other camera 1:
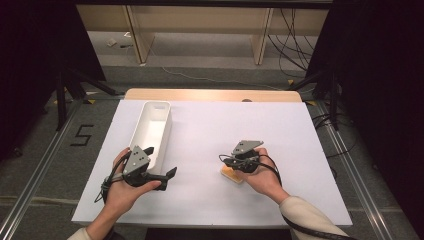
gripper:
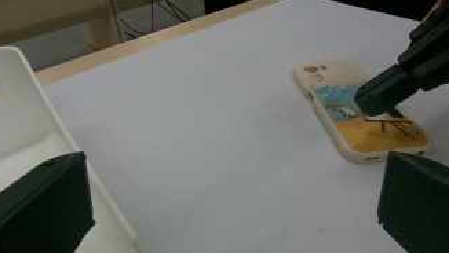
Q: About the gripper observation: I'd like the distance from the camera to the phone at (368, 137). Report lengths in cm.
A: 27.6cm.
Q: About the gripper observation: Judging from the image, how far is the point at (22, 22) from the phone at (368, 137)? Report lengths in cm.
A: 162.6cm.
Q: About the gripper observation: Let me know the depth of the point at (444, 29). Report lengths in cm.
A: 23.0cm.
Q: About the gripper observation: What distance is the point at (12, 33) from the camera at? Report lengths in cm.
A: 137.4cm.
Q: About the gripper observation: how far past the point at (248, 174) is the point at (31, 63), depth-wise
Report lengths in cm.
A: 167.5cm.
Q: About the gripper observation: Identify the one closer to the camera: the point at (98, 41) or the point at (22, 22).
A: The point at (22, 22).
